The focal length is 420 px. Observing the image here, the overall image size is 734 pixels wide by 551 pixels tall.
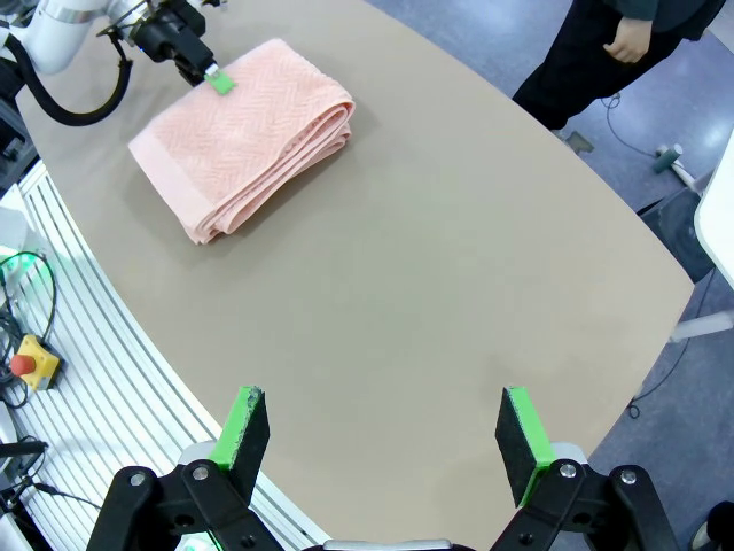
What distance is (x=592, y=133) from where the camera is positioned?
154.7 cm

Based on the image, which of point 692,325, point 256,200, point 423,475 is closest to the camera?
point 423,475

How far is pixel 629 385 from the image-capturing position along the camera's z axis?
1.534ft

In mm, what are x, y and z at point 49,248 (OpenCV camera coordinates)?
(-652, -70, 675)

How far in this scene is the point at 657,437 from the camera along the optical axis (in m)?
1.234

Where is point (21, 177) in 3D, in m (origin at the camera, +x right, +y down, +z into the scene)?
(-1.610, -0.489, 1.402)

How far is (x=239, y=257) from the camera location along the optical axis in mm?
509

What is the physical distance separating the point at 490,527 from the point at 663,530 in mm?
447

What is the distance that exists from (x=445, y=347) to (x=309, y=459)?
0.209 m

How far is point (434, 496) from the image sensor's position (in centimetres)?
44.2

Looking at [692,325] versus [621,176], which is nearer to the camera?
[692,325]

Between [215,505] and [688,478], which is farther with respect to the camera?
[688,478]

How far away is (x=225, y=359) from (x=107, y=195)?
31.9 cm

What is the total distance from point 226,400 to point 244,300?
125mm

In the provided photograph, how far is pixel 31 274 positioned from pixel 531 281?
0.918 m

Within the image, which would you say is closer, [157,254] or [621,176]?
[157,254]

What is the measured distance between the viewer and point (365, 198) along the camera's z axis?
0.525 metres

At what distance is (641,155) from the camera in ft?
4.983

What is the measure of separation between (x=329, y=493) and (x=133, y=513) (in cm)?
41.9

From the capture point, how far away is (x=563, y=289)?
496 millimetres

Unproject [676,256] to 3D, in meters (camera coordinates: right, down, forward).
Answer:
(0.916, -0.078, 0.998)

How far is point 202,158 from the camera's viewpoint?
1.553 feet

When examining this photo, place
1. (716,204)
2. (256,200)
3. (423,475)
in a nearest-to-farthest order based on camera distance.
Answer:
1. (423,475)
2. (256,200)
3. (716,204)
